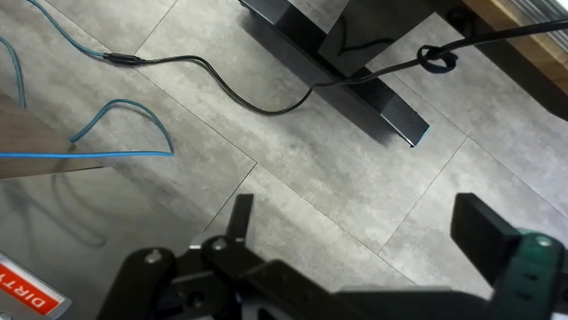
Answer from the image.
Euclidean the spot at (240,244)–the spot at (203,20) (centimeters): 106.2
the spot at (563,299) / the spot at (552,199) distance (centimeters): 131.3
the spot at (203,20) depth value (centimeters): 106.5
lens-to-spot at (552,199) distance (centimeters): 117.2
